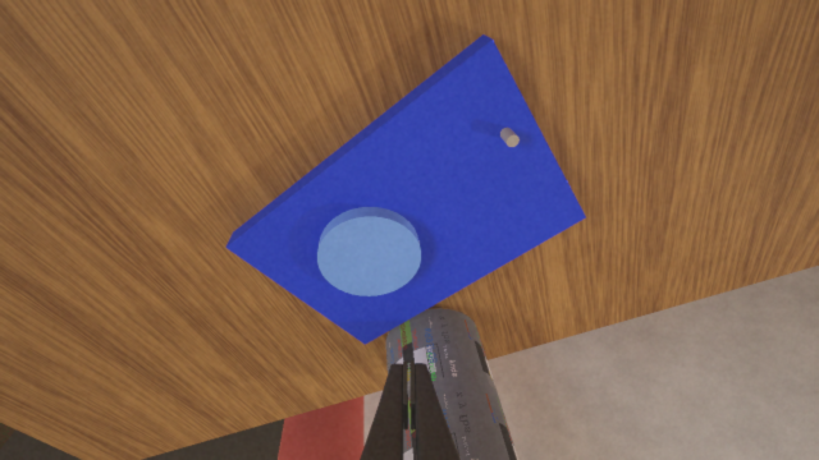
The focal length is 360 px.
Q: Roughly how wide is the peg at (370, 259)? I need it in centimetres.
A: 5.3
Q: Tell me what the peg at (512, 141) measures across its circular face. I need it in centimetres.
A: 0.5
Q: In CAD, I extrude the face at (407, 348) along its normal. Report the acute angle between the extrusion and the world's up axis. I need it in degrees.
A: 90
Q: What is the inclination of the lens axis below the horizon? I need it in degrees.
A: 54
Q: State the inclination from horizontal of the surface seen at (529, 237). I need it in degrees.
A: 0
